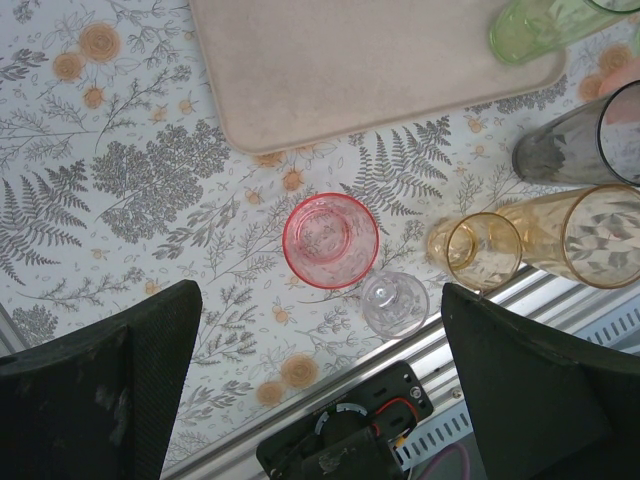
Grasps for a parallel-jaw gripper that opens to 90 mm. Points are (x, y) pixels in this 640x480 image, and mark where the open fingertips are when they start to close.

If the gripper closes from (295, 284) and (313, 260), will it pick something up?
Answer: Yes

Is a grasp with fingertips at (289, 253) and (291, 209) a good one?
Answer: No

